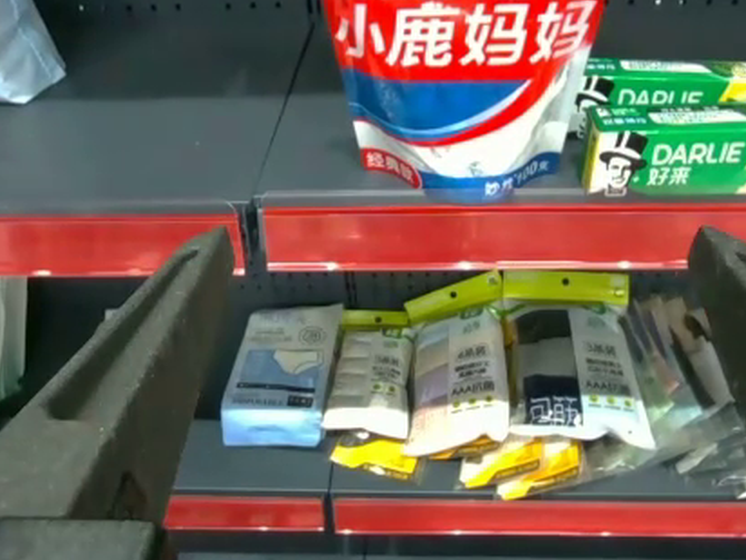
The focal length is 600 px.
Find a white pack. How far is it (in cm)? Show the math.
Location: (372, 370)
Opposite edges: (336, 372), (408, 376)
Apparent span = √((408 - 336)² + (376 - 372)²) = 72 px
Real span ≈ 9.0 cm
Distance from the camera = focal length · real span / apparent span = 600 · 9.0 / 72 = 75.0 cm
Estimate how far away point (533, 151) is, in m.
0.347
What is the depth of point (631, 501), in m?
0.670
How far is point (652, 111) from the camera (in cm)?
34.8
